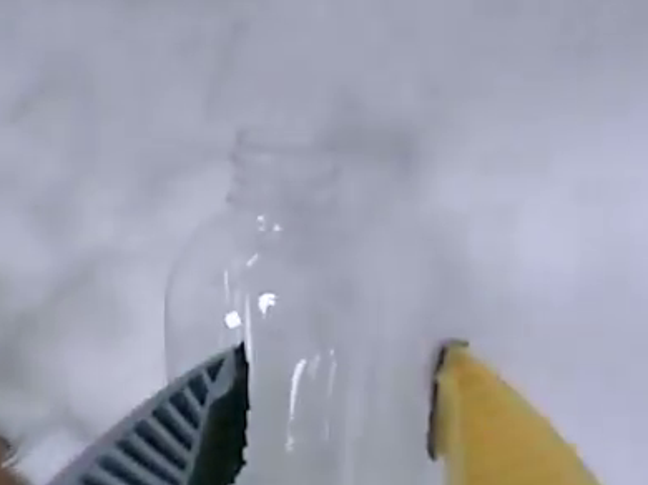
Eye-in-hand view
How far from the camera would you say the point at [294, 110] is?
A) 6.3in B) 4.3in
A
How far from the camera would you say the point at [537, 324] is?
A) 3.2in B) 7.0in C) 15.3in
B
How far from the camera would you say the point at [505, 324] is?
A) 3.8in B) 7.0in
B
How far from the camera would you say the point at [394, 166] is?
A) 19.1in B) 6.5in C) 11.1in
B
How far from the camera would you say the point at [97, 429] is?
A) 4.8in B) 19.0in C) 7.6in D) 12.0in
C
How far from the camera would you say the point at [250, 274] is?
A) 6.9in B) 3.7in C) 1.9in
A
